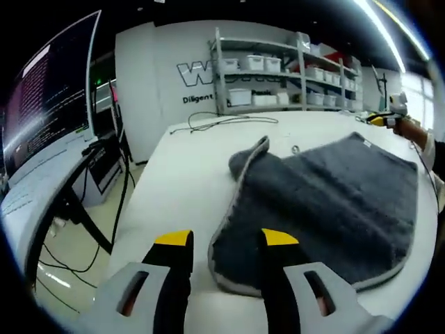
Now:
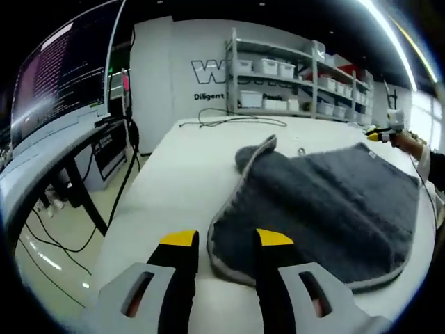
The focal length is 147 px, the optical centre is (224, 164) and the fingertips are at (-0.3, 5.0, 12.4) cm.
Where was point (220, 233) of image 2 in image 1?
[220, 252]
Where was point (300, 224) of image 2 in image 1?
[296, 228]
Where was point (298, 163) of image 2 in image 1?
[293, 162]
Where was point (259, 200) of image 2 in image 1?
[254, 207]
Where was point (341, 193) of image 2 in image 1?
[337, 191]
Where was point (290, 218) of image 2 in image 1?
[285, 222]
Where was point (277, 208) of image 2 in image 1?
[272, 214]
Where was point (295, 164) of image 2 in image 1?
[290, 164]
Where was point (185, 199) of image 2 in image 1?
[183, 214]
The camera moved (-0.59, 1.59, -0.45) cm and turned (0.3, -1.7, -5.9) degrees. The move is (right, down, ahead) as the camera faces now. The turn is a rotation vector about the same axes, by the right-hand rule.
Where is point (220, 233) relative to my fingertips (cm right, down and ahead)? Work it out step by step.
Same point in image 1: (220, 252)
Lens distortion: too large to triangulate
Depth by eye ~ 14.0 cm
Right of the camera ~ -0.4 cm
Down from the camera ~ 7.1 cm
From the fingertips = (right, down, depth) - fingertips = (-0.4, 7.1, 14.0) - (-0.3, 5.0, 12.4) = (-0.1, 2.1, 1.6) cm
Is that point where the fingertips would close? no
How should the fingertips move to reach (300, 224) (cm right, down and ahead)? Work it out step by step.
Same point in image 1: (296, 228)
Lens distortion: too large to triangulate
Depth by eye ~ 14.0 cm
Right of the camera ~ 8.6 cm
Down from the camera ~ 6.7 cm
From the fingertips = (right, down, depth) - fingertips = (8.6, 6.7, 14.0) - (-0.3, 5.0, 12.4) = (8.9, 1.7, 1.6) cm
Is that point where the fingertips would close? no
